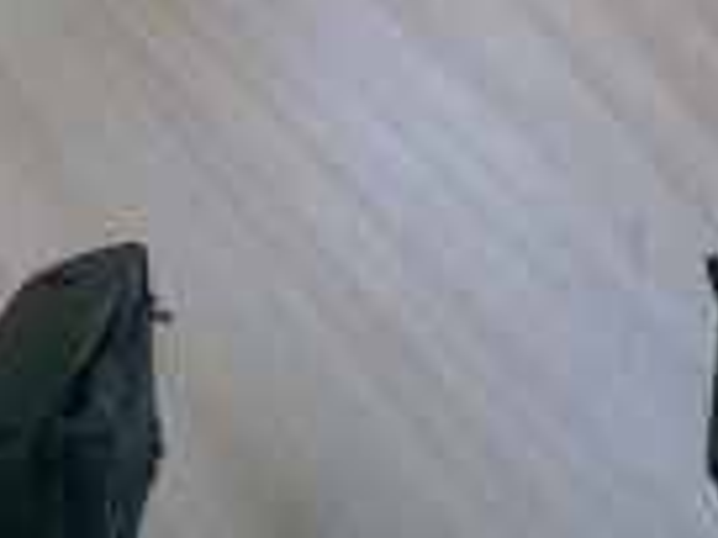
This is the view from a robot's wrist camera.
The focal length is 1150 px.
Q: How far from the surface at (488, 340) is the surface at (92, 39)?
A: I'd say 8.1 centimeters.
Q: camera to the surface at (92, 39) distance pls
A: 18.7 centimeters.
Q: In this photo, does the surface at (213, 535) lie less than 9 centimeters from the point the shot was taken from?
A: No.
